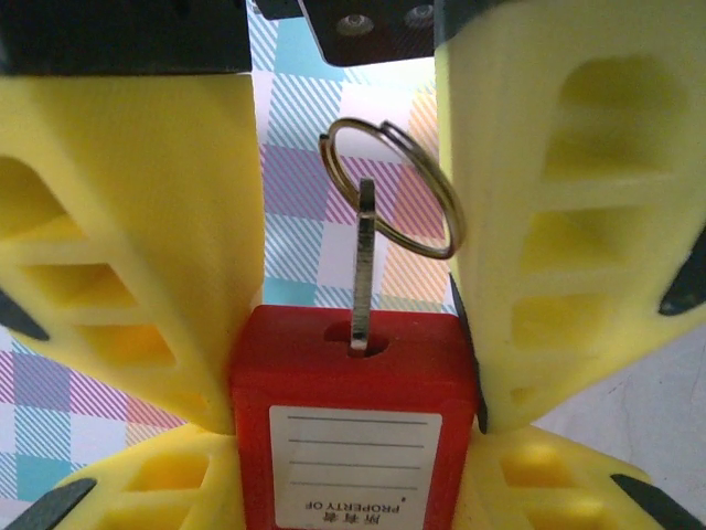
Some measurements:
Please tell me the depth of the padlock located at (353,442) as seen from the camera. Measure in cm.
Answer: About 6.7 centimeters
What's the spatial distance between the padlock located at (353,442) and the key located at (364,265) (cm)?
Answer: About 2.8 centimeters
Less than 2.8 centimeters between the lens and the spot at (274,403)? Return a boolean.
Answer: False
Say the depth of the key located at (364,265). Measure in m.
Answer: About 0.072 meters
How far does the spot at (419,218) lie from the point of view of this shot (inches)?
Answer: About 22.4 inches
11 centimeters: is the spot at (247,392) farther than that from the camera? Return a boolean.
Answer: False
